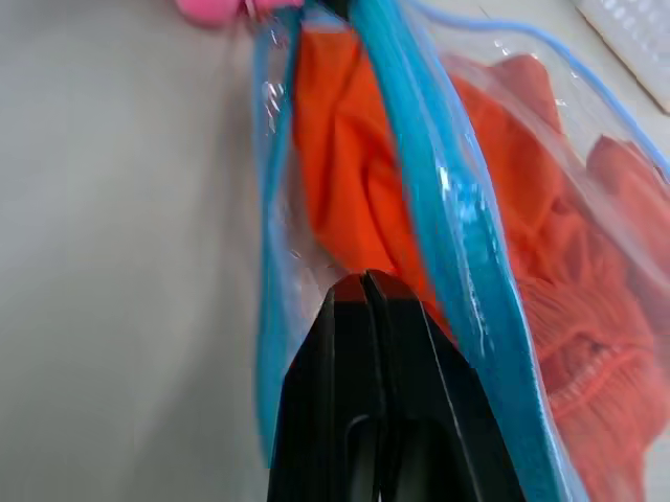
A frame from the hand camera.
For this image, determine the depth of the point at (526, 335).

3.2 inches

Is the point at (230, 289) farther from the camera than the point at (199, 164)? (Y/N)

N

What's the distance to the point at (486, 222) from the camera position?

3.3 inches

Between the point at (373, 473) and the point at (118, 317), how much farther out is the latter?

2.8 inches

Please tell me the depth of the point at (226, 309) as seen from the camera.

5.6 inches

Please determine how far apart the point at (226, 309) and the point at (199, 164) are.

2.5 inches

